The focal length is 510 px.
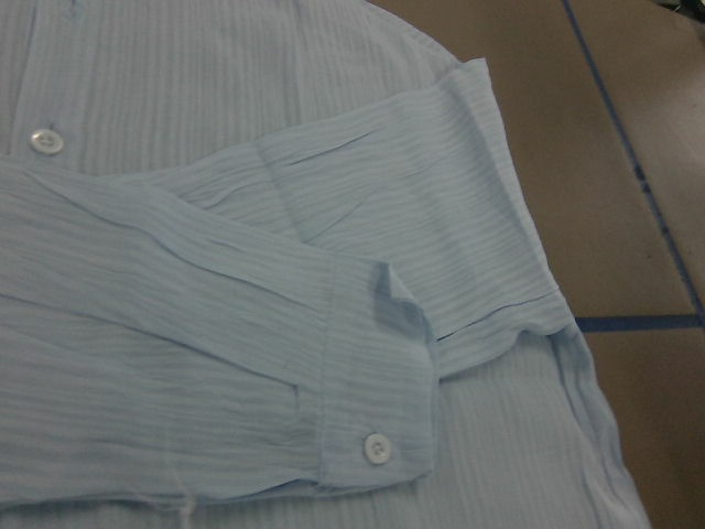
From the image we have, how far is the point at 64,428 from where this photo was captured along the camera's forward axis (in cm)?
17.8

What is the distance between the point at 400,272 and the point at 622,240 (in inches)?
7.93

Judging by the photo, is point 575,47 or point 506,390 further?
point 575,47

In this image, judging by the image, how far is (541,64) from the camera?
42.9 cm

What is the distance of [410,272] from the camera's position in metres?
0.280

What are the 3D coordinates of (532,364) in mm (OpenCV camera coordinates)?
(102, 55, 291)

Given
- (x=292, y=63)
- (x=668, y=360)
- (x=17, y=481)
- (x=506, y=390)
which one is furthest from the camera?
(x=668, y=360)

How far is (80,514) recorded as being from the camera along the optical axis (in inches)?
6.74

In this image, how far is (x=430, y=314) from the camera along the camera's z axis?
0.895ft

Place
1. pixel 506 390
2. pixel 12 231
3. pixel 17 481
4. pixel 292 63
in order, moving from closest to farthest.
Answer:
pixel 17 481 < pixel 12 231 < pixel 506 390 < pixel 292 63

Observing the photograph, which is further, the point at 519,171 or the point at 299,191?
the point at 519,171

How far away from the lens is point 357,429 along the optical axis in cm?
22.2

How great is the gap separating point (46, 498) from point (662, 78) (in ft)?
2.019

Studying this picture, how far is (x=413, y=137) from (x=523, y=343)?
0.143m

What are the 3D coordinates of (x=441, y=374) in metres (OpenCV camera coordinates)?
(0.045, 0.054, 0.260)

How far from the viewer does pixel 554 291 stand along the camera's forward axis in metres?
0.298

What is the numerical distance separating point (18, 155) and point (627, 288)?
36.6 centimetres

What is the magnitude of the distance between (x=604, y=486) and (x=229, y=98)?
11.43 inches

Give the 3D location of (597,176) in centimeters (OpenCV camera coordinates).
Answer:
(19.0, -7.0, 39.7)

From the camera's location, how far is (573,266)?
342 mm

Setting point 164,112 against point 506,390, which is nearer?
point 164,112

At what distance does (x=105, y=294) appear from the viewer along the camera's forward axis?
0.673 feet

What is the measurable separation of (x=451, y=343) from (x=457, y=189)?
0.105 meters
